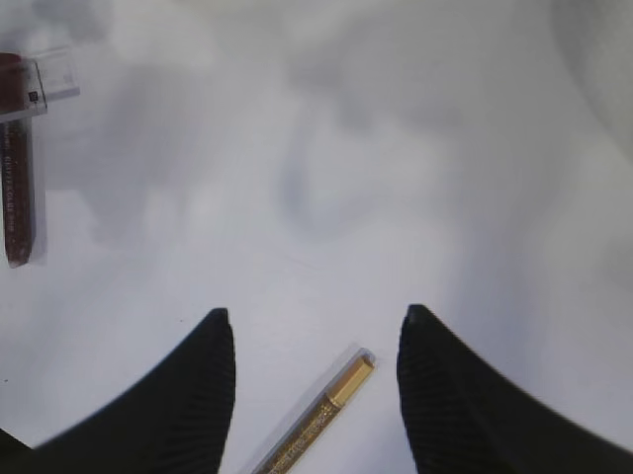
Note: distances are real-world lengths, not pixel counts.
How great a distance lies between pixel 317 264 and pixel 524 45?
17.5cm

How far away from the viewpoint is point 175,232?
30.8 cm

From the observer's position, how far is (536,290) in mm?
294

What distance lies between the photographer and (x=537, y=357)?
0.978ft

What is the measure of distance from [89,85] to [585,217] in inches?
12.14

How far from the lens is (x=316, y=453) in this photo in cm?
31.7

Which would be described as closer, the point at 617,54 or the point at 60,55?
the point at 617,54

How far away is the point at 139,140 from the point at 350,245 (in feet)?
0.48

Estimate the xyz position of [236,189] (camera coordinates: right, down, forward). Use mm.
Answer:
(-51, -18, 302)

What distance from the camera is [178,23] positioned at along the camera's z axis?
29.3 centimetres

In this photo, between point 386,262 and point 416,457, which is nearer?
point 416,457

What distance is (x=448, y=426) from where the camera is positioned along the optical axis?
8.4cm

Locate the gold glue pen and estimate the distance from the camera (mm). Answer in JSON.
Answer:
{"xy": [322, 419], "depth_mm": 303}

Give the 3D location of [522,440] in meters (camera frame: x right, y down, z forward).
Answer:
(0.028, 0.030, 0.066)

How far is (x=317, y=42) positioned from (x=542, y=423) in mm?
256

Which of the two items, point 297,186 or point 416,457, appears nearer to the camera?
point 416,457

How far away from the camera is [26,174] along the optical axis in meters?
0.30

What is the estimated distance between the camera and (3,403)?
13.05 inches
